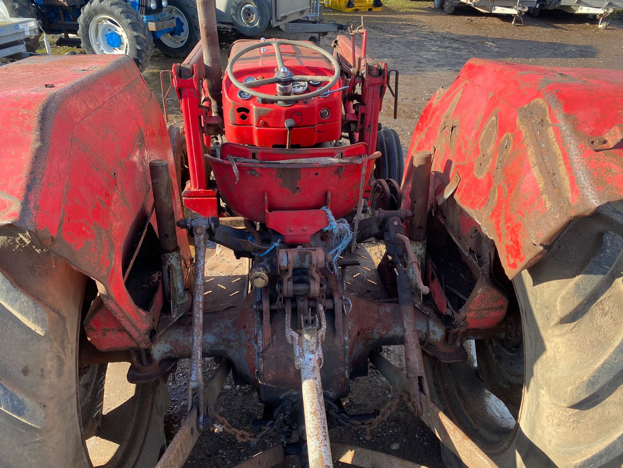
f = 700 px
How far is point <543, 331> from where the picture was taken (m)? Leave out the unit.
1.85
So which is further, the chain seen at <376, 418> or the steering wheel seen at <284, 71>?
steering wheel
Report the depth value at point <582, 297>. [m] Leave out the unit.
1.74
Please report the distance between the lens and point <193, 75>. [m] Leave out the unit.
3.20
Please report the distance between the lens and point <620, 234>. [m] Leave out the unit.
1.68
